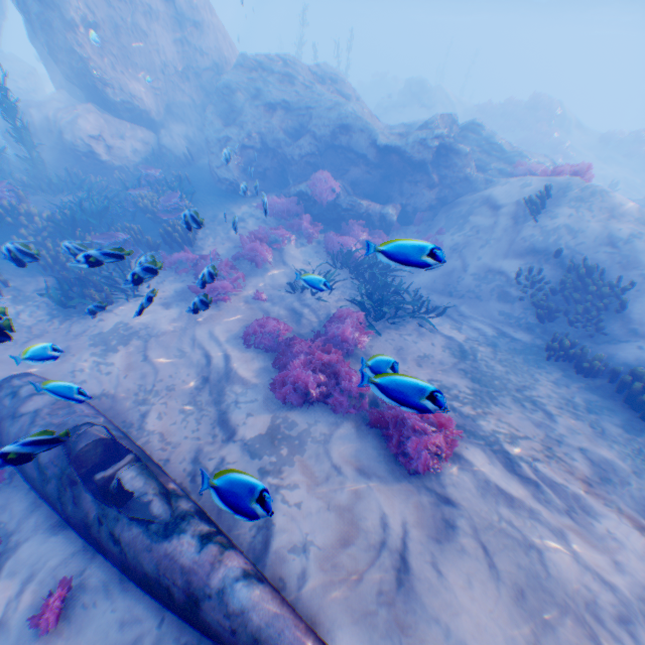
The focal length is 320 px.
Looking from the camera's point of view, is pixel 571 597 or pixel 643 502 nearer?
pixel 571 597

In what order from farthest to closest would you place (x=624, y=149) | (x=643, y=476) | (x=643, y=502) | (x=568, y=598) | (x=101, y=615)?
(x=624, y=149) > (x=643, y=476) > (x=643, y=502) > (x=101, y=615) > (x=568, y=598)

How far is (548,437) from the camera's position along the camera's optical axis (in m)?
5.80

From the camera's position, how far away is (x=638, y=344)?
773cm

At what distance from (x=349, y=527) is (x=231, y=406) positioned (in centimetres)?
340

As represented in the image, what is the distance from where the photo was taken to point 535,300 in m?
9.34

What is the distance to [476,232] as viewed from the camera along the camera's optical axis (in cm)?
1151

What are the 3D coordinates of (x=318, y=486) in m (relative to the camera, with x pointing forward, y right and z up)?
(5.01, -0.05, -2.54)

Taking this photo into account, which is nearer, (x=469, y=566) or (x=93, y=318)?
(x=469, y=566)

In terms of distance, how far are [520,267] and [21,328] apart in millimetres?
14066

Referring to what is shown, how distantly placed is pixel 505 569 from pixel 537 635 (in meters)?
0.61

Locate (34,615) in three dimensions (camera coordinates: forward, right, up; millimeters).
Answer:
(3832, -3419, -3479)

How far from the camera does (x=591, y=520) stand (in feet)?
14.8

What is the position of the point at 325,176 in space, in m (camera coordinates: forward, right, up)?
(12.40, 0.10, 5.60)

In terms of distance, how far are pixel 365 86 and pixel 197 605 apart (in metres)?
49.6

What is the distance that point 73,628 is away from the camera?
380cm

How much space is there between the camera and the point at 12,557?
14.9ft

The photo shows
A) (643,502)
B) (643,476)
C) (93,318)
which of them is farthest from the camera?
(93,318)

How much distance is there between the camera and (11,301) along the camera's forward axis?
341 inches

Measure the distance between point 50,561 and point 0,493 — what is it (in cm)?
174

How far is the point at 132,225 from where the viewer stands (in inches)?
436

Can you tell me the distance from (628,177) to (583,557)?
29494 mm

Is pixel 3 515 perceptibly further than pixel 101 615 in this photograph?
Yes
